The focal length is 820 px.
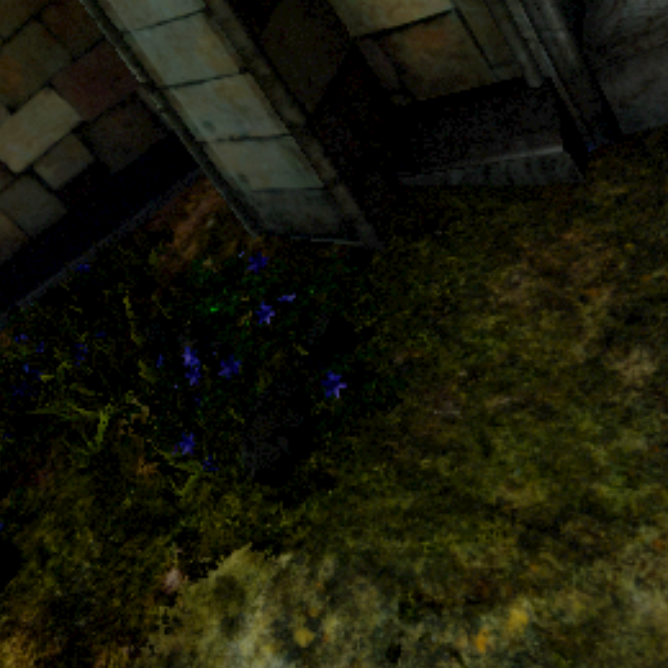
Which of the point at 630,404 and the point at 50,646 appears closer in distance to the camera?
the point at 630,404

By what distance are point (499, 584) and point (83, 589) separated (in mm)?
2134

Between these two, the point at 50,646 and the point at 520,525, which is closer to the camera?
the point at 520,525

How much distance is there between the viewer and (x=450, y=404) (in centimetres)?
390

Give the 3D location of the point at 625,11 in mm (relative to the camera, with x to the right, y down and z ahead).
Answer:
(1382, -1606, 4282)

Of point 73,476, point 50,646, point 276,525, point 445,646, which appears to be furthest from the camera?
point 73,476

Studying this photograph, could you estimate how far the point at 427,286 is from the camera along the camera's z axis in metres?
4.35

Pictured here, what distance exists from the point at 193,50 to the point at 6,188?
2791mm

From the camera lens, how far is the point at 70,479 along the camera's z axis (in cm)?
481

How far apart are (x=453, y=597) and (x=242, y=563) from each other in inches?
38.3

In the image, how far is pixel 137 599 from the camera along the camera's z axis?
406 centimetres

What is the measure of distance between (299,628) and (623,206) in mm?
2475

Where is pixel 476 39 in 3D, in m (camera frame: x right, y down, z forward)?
(0.68, -1.50, 4.25)

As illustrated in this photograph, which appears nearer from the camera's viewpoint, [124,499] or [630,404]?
[630,404]

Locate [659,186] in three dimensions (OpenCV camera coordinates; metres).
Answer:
(1.48, -0.73, 4.28)

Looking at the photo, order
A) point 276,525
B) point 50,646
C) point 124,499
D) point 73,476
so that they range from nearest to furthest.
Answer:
1. point 276,525
2. point 50,646
3. point 124,499
4. point 73,476

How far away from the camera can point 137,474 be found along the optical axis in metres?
4.54

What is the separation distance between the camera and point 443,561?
3.50 meters

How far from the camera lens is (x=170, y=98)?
4.39m

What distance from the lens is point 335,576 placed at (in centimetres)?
362

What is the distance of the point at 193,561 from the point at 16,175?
3486 mm

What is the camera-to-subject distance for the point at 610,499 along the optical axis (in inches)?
135

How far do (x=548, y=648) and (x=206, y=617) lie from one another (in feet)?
4.71
